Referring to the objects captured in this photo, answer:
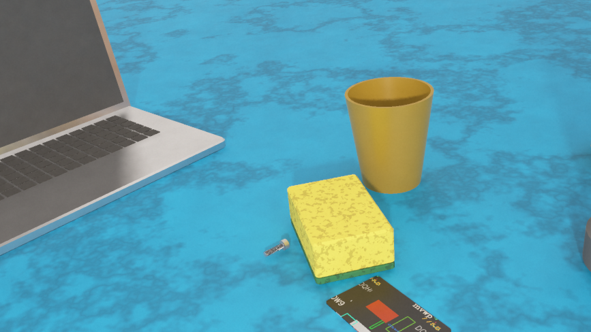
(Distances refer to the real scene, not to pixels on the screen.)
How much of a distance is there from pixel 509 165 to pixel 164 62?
0.705 metres

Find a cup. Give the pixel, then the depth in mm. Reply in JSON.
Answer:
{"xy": [390, 130], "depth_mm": 593}

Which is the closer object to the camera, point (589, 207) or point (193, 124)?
point (589, 207)

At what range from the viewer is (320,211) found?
0.539 meters

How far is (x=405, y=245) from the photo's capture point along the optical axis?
552mm

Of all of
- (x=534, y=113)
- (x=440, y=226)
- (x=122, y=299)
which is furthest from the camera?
(x=534, y=113)

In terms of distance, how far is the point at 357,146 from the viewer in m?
0.631

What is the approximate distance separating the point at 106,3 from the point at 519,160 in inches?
54.95

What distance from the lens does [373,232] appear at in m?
0.503

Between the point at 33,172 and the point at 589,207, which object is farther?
the point at 33,172

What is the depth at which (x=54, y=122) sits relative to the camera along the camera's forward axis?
842 mm

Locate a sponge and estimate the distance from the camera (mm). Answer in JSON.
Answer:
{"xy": [340, 229], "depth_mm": 511}

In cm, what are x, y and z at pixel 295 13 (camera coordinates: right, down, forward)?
(0.0, -34.4, 139.7)

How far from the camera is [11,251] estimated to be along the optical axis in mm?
607

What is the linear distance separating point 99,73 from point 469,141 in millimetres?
517

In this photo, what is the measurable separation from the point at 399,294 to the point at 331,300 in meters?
0.054

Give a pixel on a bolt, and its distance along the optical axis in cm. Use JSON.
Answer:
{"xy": [281, 245], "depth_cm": 55.9}

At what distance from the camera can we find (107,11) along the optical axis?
162.9 centimetres

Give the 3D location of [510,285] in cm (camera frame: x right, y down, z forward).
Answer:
(16.9, 9.4, 48.9)

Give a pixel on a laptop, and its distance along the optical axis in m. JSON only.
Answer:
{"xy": [67, 120], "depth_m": 0.855}

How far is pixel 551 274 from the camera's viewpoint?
19.53 inches
